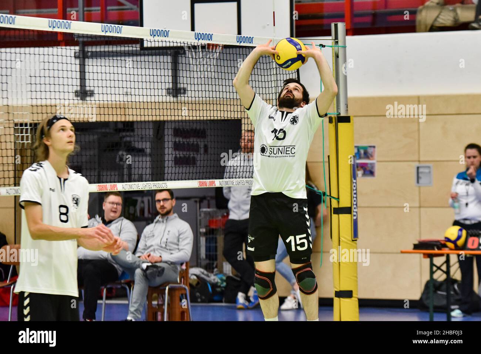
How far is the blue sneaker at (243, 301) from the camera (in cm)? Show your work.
Edges: (240, 292), (240, 309)
Physical size across the view ≈ 24.2 cm
Apparent size = 309 - 292 = 17 px
Focal length ≈ 1220 px
Distance = focal length × physical size / apparent size = 1220 × 24.2 / 17 = 1736.7 cm
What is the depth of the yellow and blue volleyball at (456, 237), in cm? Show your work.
Edges: (455, 225), (455, 249)
Physical size across the view ≈ 26.2 cm
Apparent size = 249 - 225 = 24 px
Distance = focal length × physical size / apparent size = 1220 × 26.2 / 24 = 1331.8 cm
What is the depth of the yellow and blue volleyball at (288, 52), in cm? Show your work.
Edges: (273, 58), (307, 58)
Physical size across the view ≈ 28.5 cm
Apparent size = 307 - 273 = 34 px
Distance = focal length × physical size / apparent size = 1220 × 28.5 / 34 = 1022.6 cm
